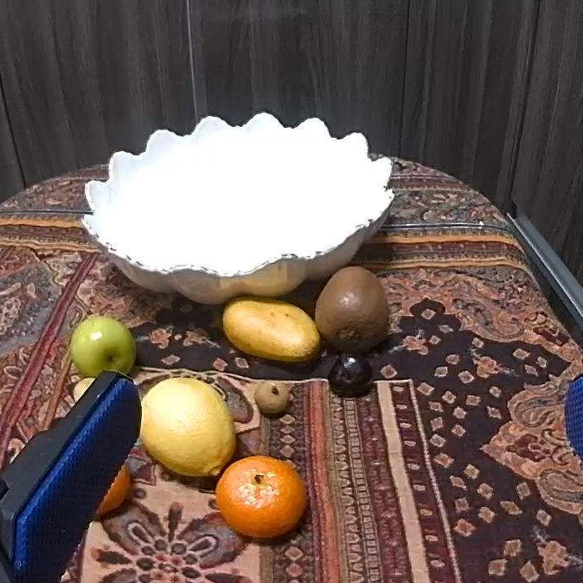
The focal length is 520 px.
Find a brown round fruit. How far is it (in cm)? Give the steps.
Location: (351, 310)
Edge pixels: (315, 309), (388, 309)
Span in the image = 388 - 315 = 73 px
Physical span ≈ 5.1 cm
Distance from the camera = focal length * physical span / span in the image = 520 * 5.1 / 73 = 36.3 cm
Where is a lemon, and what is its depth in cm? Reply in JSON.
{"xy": [188, 434], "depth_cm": 25.5}
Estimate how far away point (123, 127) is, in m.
0.92
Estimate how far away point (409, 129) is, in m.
1.02
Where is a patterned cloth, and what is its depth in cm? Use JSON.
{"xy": [458, 547], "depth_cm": 23.8}
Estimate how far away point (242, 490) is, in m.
0.23
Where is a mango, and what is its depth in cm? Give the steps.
Location: (262, 328)
Edge pixels: (222, 324), (319, 335)
Span in the image = sqrt((319 - 222)^2 + (335 - 324)^2) = 98 px
Physical span ≈ 7.1 cm
Distance from the camera = focal length * physical span / span in the image = 520 * 7.1 / 98 = 37.7 cm
